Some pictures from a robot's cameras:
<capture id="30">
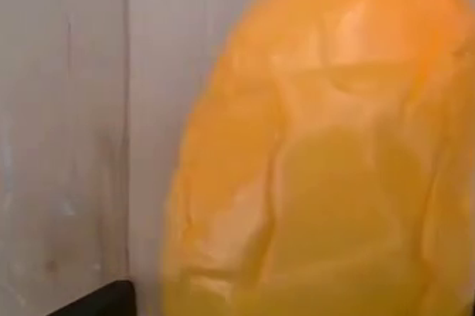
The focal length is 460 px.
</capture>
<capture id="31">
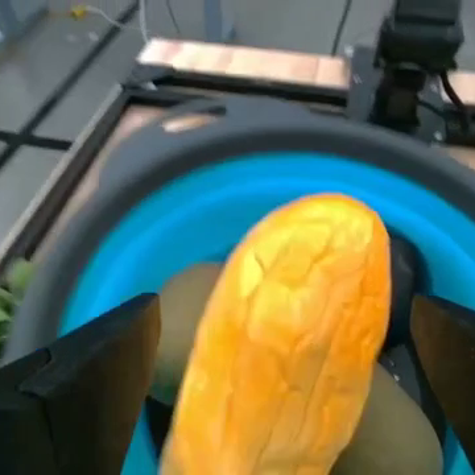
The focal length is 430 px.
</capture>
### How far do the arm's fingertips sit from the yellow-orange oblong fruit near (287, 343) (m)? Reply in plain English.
Distance from the fingertips to the yellow-orange oblong fruit near (287, 343): 0.011 m.

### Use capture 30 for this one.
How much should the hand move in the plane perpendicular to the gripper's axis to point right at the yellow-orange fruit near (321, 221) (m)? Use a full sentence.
The horizontal and vertical correction to target the yellow-orange fruit near (321, 221) is 0.003 m to the right and 0.029 m up.

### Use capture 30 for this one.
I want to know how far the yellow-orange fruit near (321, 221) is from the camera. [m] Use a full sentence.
Along the camera's viewing axis, the yellow-orange fruit near (321, 221) is 0.077 m out.

